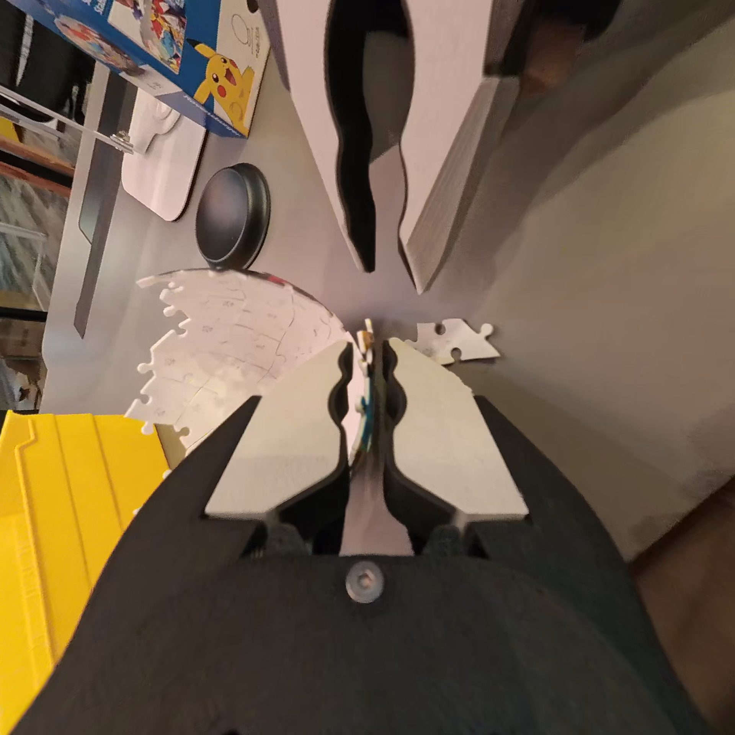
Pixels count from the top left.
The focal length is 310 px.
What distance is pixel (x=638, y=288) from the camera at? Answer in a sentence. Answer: The camera is 118 millimeters from pixel (x=638, y=288).
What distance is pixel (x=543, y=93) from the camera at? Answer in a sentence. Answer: The camera is 135 millimeters from pixel (x=543, y=93).
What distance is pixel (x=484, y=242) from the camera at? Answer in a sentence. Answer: The camera is 148 millimeters from pixel (x=484, y=242).
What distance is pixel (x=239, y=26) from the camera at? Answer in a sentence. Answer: The camera is 213 millimeters from pixel (x=239, y=26).
